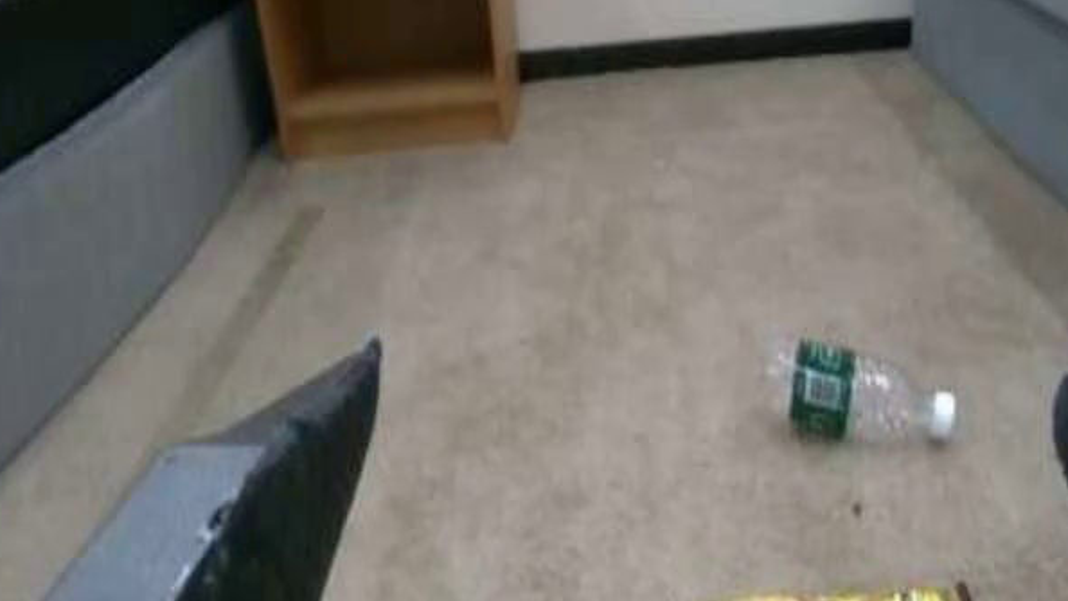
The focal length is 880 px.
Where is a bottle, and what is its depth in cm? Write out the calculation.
Position in the image: (838, 393)
Edges: (771, 378), (955, 421)
Span in the image = sqrt((955 - 771)^2 + (421 - 378)^2) = 189 px
Actual span ≈ 18.4 cm
Depth = focal length * actual span / span in the image = 880 * 18.4 / 189 = 85.7 cm
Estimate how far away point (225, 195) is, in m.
1.400
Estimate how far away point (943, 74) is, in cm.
166.2
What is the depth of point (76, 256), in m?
0.995
